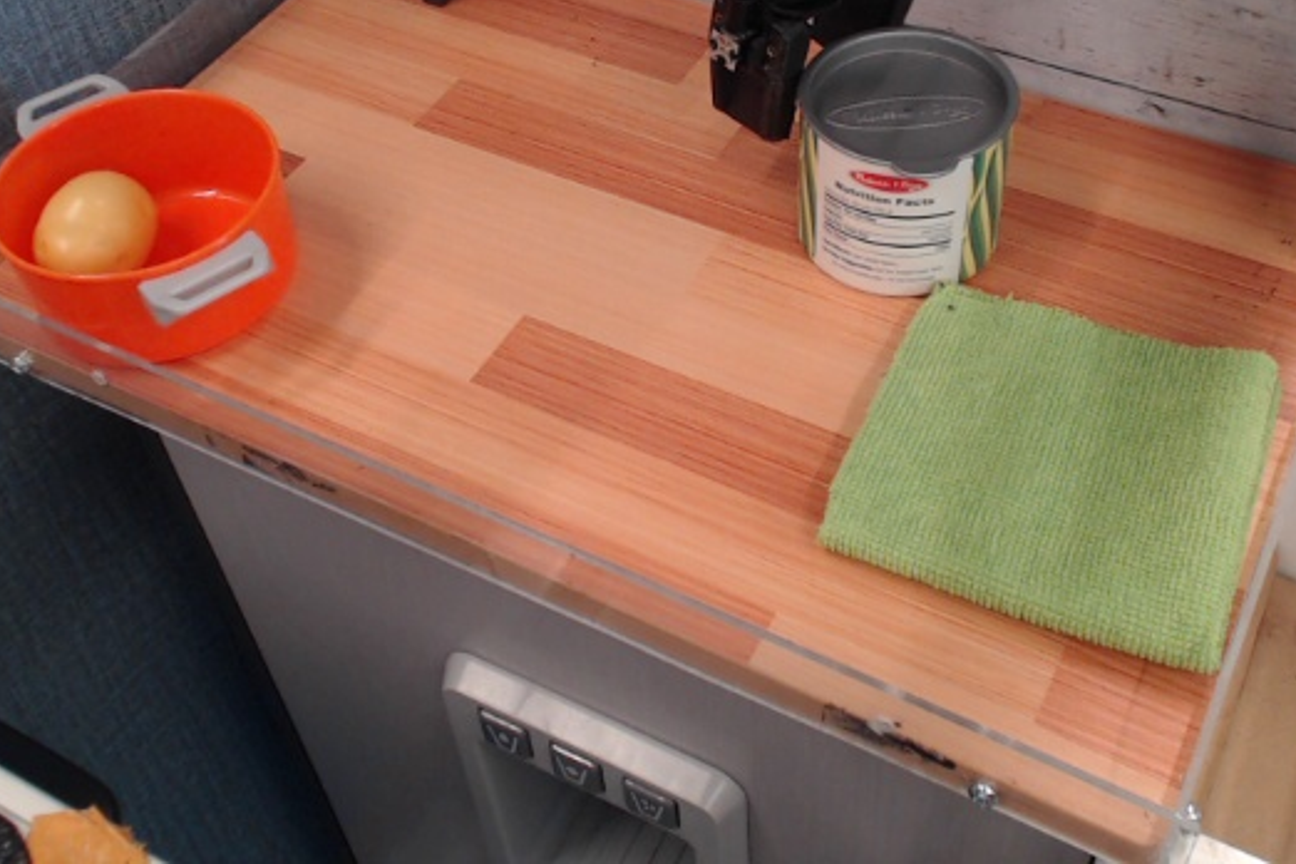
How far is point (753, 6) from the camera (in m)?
0.44
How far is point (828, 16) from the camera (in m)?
0.52
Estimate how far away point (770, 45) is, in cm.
44.3
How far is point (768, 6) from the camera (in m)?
0.44
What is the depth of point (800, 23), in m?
0.44
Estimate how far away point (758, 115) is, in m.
0.48
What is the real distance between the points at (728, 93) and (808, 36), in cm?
4.1
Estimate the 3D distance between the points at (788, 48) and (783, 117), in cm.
3.5
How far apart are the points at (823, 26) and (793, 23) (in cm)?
8.0
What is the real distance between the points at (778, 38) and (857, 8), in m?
0.07
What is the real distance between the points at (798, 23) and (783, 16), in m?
0.005
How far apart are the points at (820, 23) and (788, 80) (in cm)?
7.2
